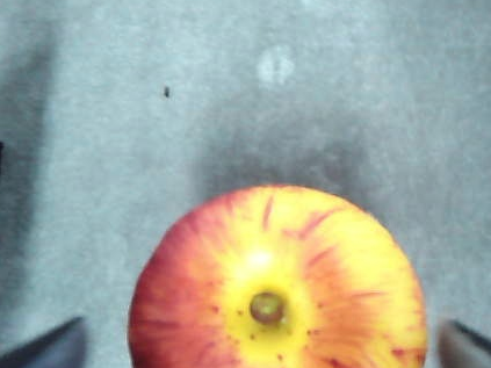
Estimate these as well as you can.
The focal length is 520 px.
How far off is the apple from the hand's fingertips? 0.024 metres
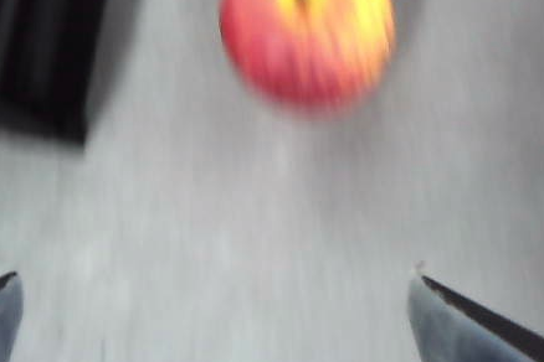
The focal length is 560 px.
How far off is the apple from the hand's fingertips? 0.128 metres
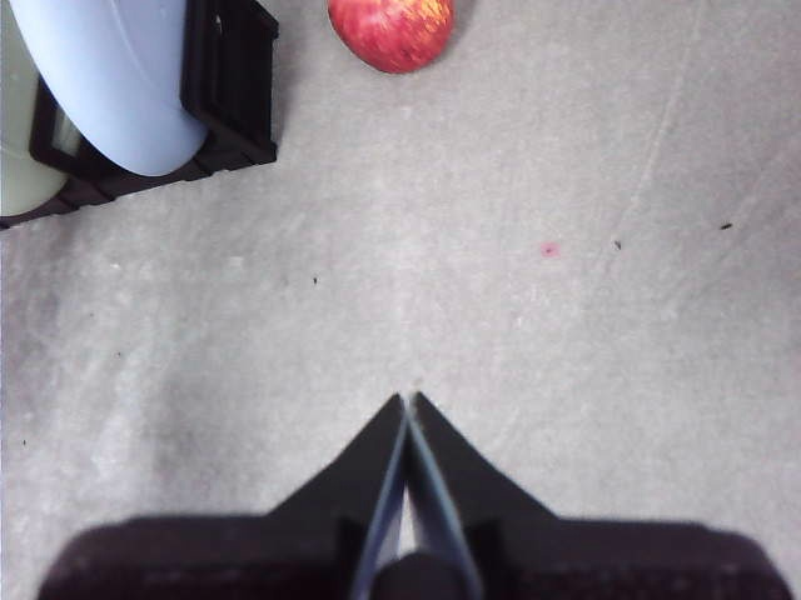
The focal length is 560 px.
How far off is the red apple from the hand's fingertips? 0.276 metres
